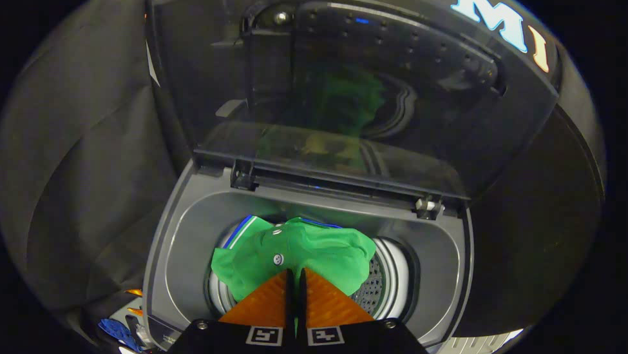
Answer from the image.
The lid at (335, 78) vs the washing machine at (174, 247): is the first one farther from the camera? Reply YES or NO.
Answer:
NO
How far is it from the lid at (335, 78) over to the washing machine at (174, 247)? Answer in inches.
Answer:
9.3in
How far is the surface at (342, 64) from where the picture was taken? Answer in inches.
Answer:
4.9in
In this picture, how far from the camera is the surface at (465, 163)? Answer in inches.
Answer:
7.1in
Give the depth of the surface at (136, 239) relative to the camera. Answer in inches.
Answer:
20.4in
